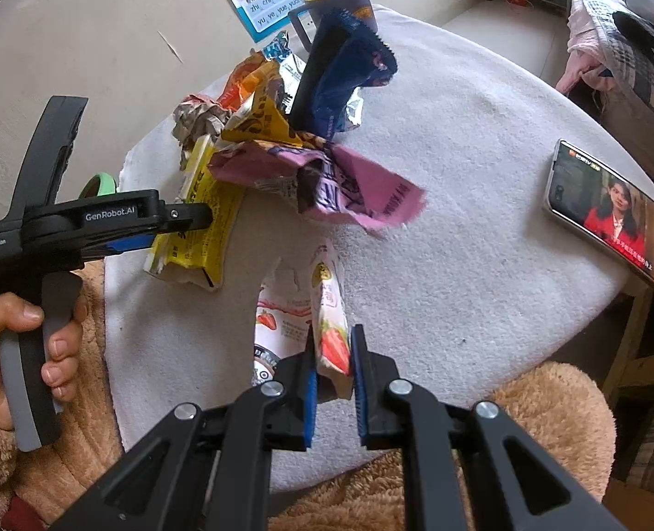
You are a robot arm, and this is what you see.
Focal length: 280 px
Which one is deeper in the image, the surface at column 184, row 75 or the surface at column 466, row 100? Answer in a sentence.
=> The surface at column 184, row 75 is farther.
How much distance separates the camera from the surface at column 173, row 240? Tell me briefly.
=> 18.3 cm or so.
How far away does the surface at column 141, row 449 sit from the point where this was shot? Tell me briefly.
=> Somewhere near 4.9 cm.
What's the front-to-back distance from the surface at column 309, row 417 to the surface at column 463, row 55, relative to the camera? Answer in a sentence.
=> Depth difference is 15.1 cm.
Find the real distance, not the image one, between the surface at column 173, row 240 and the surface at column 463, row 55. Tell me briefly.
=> Just about 34.1 cm.
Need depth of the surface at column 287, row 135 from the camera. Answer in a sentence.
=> The depth is 16.8 cm.
